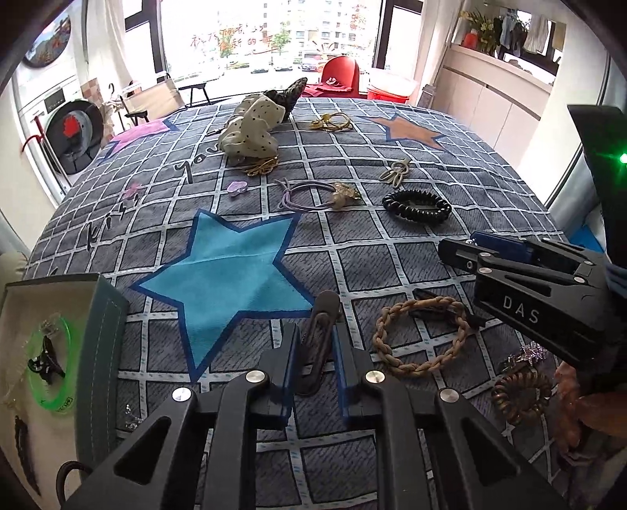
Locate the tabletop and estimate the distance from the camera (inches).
(392, 251), 6.5 inches

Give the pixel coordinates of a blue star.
(231, 275)

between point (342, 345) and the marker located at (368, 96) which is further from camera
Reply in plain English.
I don't see any marker in this image.

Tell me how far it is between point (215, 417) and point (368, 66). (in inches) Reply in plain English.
The direct distance between point (215, 417) and point (368, 66) works out to 88.0 inches.

